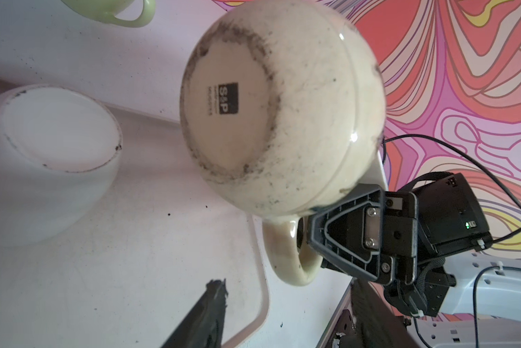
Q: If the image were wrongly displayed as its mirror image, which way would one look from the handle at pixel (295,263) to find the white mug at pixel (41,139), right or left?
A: right
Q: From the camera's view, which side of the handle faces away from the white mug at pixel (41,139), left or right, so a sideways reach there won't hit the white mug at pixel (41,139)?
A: right
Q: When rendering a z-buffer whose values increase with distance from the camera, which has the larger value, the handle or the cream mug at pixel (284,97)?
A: the handle
